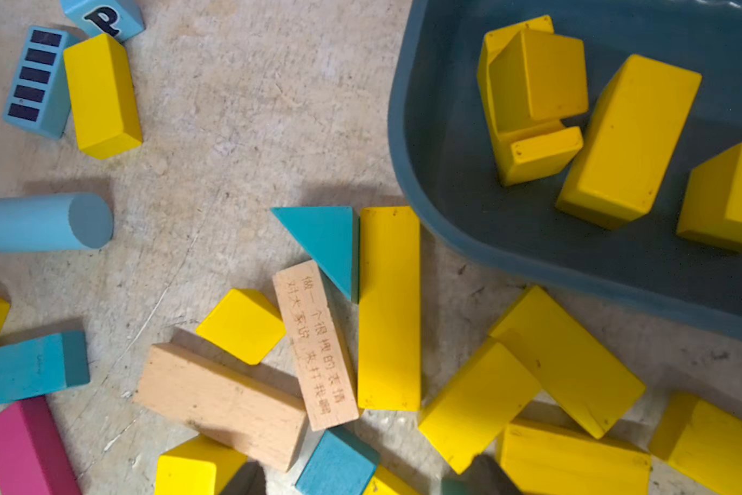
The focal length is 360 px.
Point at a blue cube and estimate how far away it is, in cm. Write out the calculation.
Pixel: (333, 481)
Edge pixels: (310, 457), (365, 488)
Size in pixels = sqrt((365 - 310)**2 + (488 - 457)**2) = 63 px
Physical size ~ 2.9 cm
Depth = focal length * physical size / size in pixels = 360 * 2.9 / 63 = 16.6 cm
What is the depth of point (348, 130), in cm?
19.9
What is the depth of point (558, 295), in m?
0.176
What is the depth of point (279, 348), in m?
0.194
